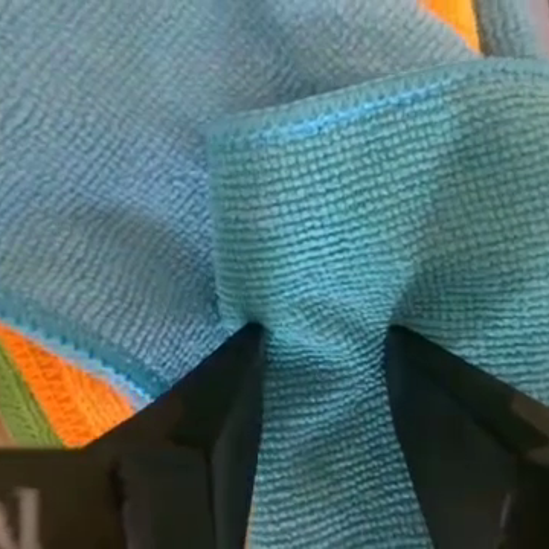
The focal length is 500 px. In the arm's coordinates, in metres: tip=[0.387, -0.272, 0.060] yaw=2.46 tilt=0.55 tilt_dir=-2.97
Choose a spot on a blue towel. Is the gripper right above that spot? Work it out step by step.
Blue towel: at (153, 170)
Going straight down, the gripper lands at: (319, 359)
Offset right in the image ≈ -0.033 m
Offset up in the image ≈ 0.044 m
Image right, in the arm's axes = (cos(yaw), sin(yaw)) = (cos(2.46), sin(2.46)) = (-0.777, 0.630)
Image up, in the arm's axes = (-sin(yaw), cos(yaw)) = (-0.630, -0.777)
Move = offset right × image right + offset up × image up = -0.033 × (-0.777, 0.630) + 0.044 × (-0.630, -0.777) = (-0.002, -0.055) m
Goal = tip + move = (0.387, -0.272) + (-0.002, -0.055) = (0.385, -0.327) m
Distance to move = √((-0.002)² + (-0.055)²) = 0.055 m
Lined up (within 0.02 m)? 0.055 ≥ 0.02, so no
